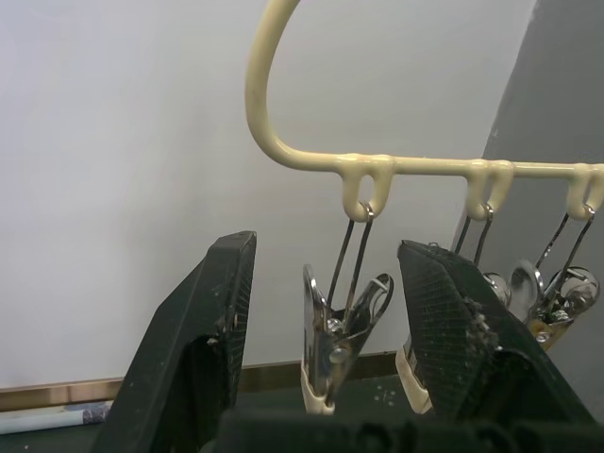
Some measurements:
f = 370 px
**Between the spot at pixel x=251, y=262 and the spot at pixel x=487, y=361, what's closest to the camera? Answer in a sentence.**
Between the spot at pixel x=487, y=361 and the spot at pixel x=251, y=262, the nearer to the camera turns out to be the spot at pixel x=487, y=361.

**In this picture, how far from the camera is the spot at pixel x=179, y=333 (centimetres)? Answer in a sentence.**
The camera sees the spot at pixel x=179, y=333 at a depth of 6.2 centimetres.

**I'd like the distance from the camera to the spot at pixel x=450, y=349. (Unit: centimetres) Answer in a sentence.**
The camera sees the spot at pixel x=450, y=349 at a depth of 7.2 centimetres.

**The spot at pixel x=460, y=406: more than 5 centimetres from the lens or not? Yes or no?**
yes

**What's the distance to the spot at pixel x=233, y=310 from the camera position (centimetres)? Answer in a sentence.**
Seen from the camera, the spot at pixel x=233, y=310 lies at a depth of 6.9 centimetres.

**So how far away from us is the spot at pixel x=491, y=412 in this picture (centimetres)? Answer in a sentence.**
The z-distance from the camera to the spot at pixel x=491, y=412 is 6.5 centimetres.

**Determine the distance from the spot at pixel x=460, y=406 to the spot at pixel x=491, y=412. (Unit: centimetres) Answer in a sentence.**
Measured in 3D, the distance from the spot at pixel x=460, y=406 to the spot at pixel x=491, y=412 is 0.5 centimetres.

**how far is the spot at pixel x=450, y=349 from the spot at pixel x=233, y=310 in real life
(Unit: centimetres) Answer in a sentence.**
The spot at pixel x=233, y=310 and the spot at pixel x=450, y=349 sit about 4.3 centimetres from each other.

